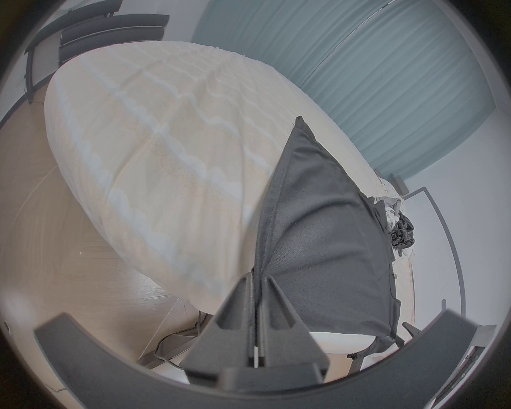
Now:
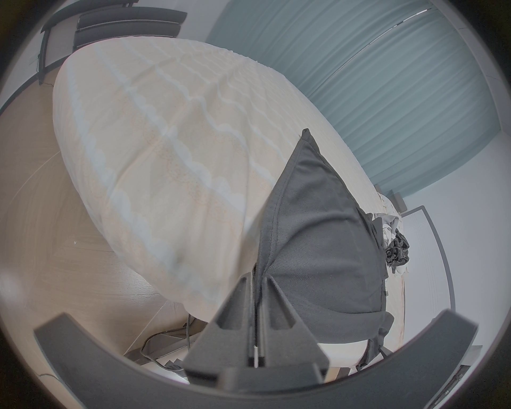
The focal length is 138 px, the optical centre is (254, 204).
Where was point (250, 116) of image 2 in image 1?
[241, 108]
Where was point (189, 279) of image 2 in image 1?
[191, 271]
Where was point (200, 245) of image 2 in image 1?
[199, 235]
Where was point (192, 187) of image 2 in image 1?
[187, 179]
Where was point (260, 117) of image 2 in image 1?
[251, 108]
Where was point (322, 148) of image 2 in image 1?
[318, 135]
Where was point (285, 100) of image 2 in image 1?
[276, 91]
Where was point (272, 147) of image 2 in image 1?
[266, 136]
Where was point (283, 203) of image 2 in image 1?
[281, 189]
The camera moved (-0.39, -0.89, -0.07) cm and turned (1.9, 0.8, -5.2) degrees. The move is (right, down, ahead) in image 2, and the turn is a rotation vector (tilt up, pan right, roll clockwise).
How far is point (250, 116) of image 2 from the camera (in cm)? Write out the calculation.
Same point in image 1: (241, 108)
Lens distortion: too large to triangulate
Estimated depth ≈ 23.7 cm
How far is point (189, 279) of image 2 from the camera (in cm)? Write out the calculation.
Same point in image 1: (191, 271)
Lens distortion: too large to triangulate
Estimated depth ≈ 9.5 cm
